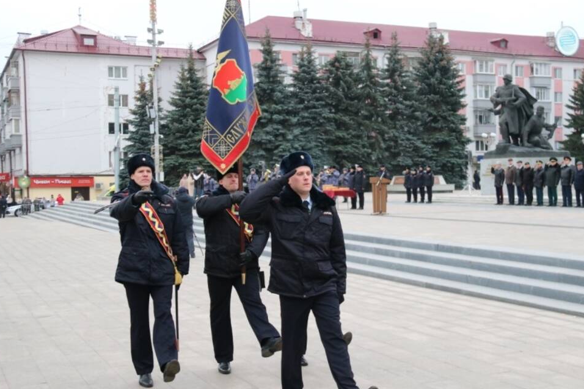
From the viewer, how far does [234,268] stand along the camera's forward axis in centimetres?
624

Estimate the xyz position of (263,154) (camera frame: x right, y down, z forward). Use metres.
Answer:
(-1.89, -2.65, 49.59)

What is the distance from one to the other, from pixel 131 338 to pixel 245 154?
4158 centimetres

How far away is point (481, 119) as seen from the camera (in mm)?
71643

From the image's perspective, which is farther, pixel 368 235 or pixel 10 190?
pixel 10 190

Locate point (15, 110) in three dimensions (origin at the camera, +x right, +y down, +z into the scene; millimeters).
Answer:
(-24247, -7332, 66008)

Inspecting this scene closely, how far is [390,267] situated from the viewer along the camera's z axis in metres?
13.3

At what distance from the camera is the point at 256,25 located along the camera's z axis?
65932mm

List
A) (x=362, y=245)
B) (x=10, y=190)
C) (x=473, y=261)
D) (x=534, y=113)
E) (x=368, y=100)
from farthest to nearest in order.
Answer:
(x=10, y=190), (x=368, y=100), (x=534, y=113), (x=362, y=245), (x=473, y=261)

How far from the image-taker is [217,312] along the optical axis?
6.33 metres

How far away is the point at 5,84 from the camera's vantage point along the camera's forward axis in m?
76.3

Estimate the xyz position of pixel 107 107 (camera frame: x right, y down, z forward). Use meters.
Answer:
(-16.64, -7.89, 67.68)

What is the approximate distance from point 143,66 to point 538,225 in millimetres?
56401

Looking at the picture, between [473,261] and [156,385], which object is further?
[473,261]

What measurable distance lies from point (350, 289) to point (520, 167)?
16.8 metres

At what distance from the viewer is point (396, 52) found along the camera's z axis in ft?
176

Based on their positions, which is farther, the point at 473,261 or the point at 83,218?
the point at 83,218

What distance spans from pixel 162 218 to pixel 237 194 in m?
0.64

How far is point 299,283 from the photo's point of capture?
16.4 ft

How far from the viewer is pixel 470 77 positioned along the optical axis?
2836 inches

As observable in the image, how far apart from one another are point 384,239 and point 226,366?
29.1ft

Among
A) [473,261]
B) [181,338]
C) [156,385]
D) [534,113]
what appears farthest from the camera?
[534,113]

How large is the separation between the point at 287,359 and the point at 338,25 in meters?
67.7
